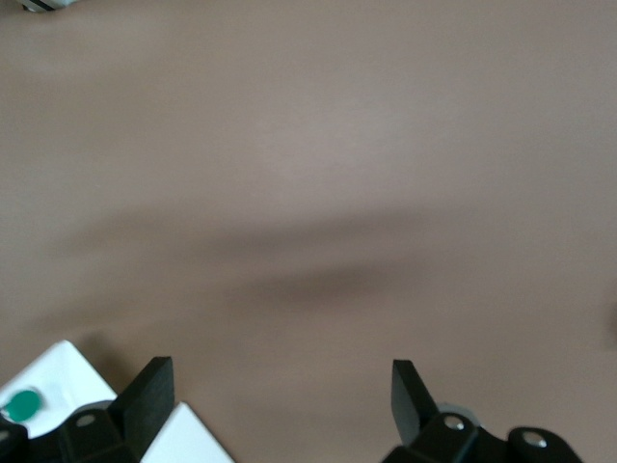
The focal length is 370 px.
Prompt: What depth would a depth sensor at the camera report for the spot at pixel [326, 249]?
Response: 50.0 centimetres.

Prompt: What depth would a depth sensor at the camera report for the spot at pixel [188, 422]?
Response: 52.3 centimetres.

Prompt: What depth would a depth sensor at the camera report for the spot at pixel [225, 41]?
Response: 47.0 centimetres.

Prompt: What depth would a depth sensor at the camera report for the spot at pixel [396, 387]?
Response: 14.0 centimetres.

